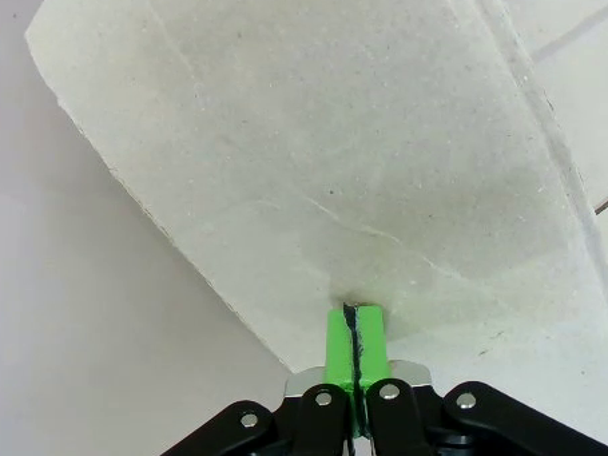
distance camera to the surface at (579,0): 18 cm.
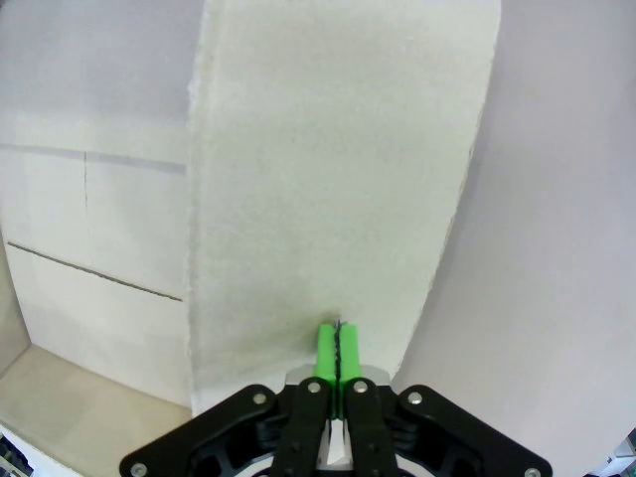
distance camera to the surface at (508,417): 26 cm.
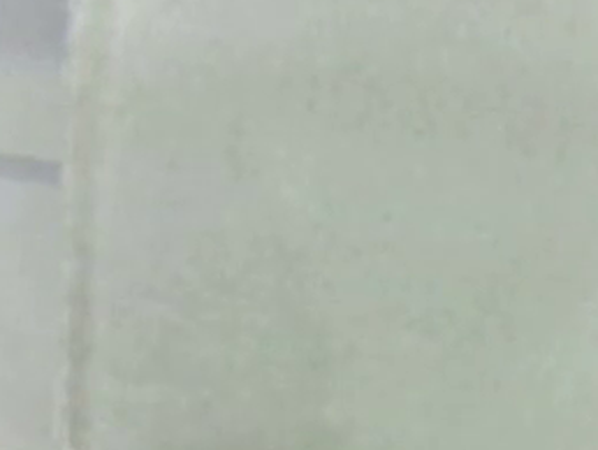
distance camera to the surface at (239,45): 11 cm.
